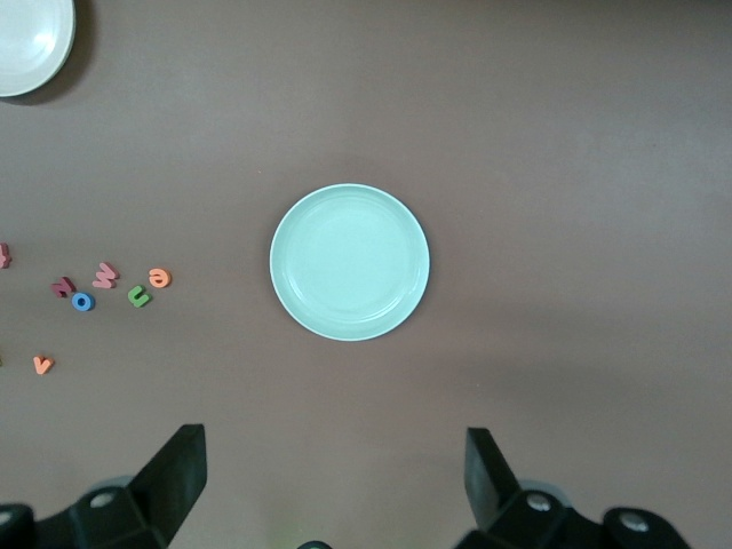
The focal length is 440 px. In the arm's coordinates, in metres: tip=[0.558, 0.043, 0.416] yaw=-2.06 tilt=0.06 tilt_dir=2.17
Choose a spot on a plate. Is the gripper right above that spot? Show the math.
Plate: pixel (349, 254)
Where the gripper would land: (366, 267)
Offset right in the image ≈ -0.021 m
Offset up in the image ≈ 0.017 m
Image right, in the arm's axes = (cos(yaw), sin(yaw)) = (cos(-2.06), sin(-2.06)) = (-0.470, -0.883)
Image up, in the arm's axes = (-sin(yaw), cos(yaw)) = (0.883, -0.470)
Move = offset right × image right + offset up × image up = -0.021 × (-0.470, -0.883) + 0.017 × (0.883, -0.470) = (0.025, 0.011) m
Target = tip + move = (0.558, 0.043) + (0.025, 0.011) = (0.583, 0.054) m
Distance to move = √(0.025² + 0.011²) = 0.027 m
Lined up (within 0.02 m)? 0.027 ≥ 0.02, so no
